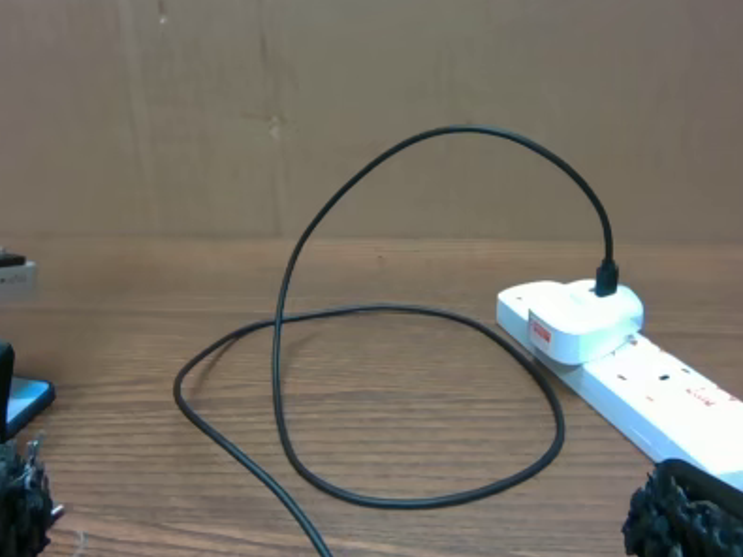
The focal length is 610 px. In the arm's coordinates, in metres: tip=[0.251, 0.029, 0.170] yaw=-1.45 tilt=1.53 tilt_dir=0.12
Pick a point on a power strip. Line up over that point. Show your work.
Power strip: at (679, 416)
Spot straight below the gripper: below the image
Error right in the image ≈ 0.172 m
Error up in the image ≈ 0.194 m
Image right, in the arm's axes = (cos(yaw), sin(yaw)) = (cos(-1.45), sin(-1.45)) = (0.121, -0.993)
Image up, in the arm's axes = (-sin(yaw), cos(yaw)) = (0.993, 0.121)
Move = error right · image right + error up · image up = 0.172 · (0.121, -0.993) + 0.194 · (0.993, 0.121) = (0.213, -0.147) m
Goal = tip + move = (0.251, 0.029) + (0.213, -0.147) = (0.464, -0.118) m
Length of the move = √(0.213² + (-0.147)²) = 0.259 m
Lined up before the move (within 0.02 m)? 0.259 ≥ 0.02, so no
